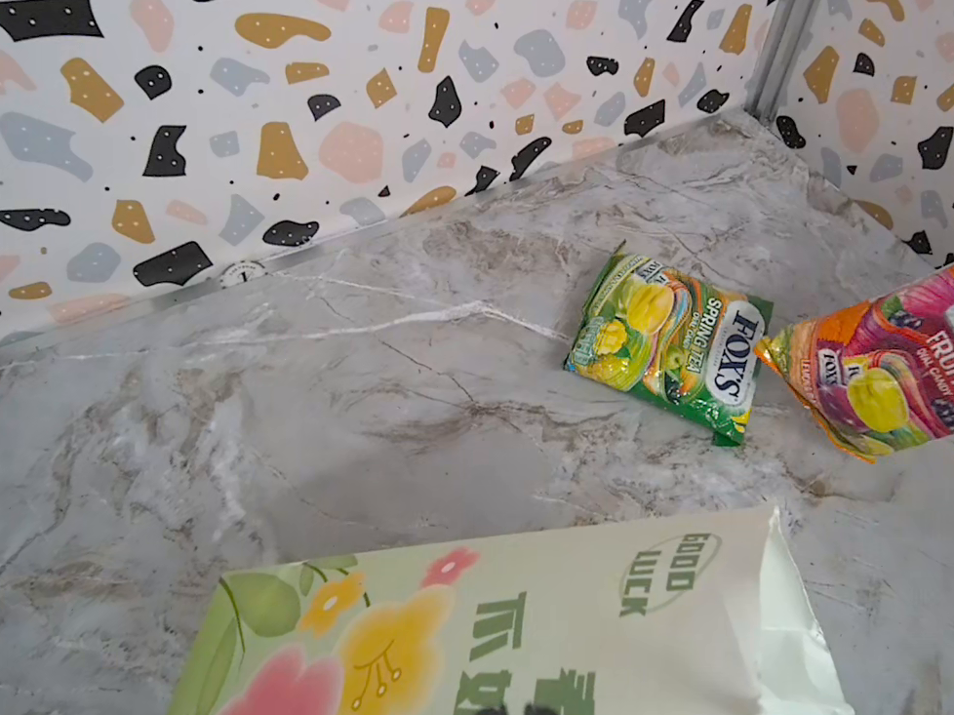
Operator: Which side of the green packet located at (665, 355), left or right, should a spoon go if it must sit between the green packet located at (665, 355) and the pink-orange packet located at (909, 360) in the picture?
Robot: right
Operator: After the green packet located at (665, 355) and the pink-orange packet located at (909, 360) trade places, the green packet located at (665, 355) ends up on which side of where it started in the image, left or right?
Robot: right
